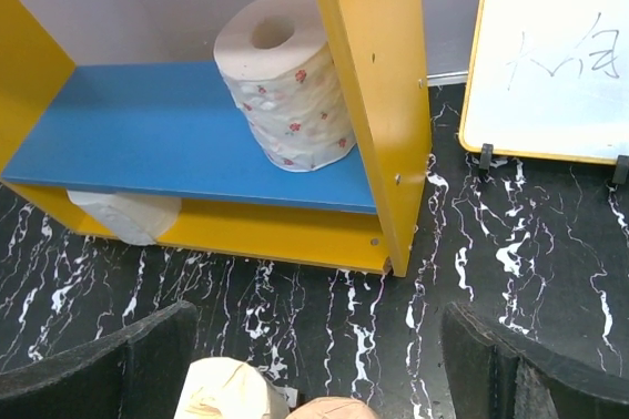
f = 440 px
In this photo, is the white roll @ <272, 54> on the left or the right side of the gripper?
left
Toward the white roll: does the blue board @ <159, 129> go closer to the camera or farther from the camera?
closer
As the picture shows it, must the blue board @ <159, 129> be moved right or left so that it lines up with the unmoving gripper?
right
